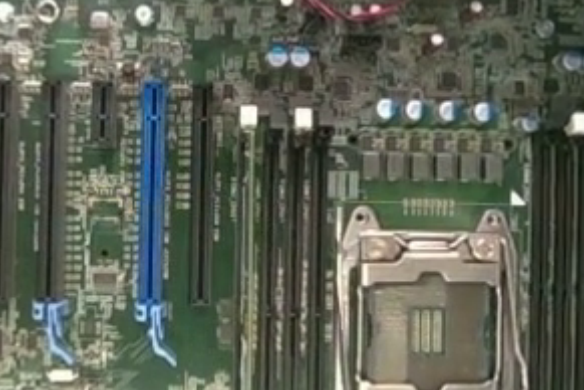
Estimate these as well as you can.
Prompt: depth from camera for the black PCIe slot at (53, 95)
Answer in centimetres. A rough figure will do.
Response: 33 centimetres

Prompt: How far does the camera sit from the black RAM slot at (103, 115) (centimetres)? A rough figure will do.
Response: 32 centimetres

